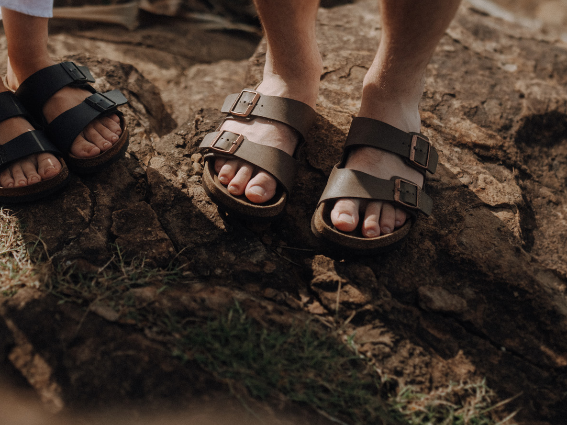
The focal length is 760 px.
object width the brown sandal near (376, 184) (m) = 0.103
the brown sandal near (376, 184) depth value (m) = 0.764
